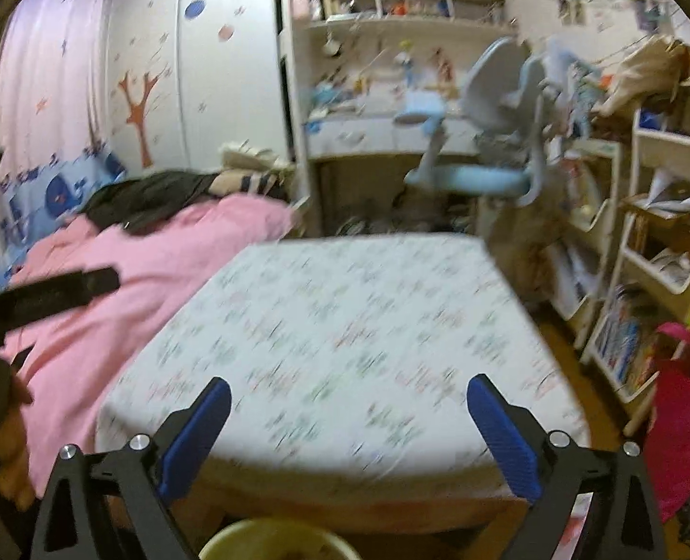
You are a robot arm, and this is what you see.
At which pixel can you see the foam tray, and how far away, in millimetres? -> I'd need a view that shows the foam tray, and this one doesn't.
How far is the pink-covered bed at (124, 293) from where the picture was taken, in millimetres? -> The depth is 373 millimetres.
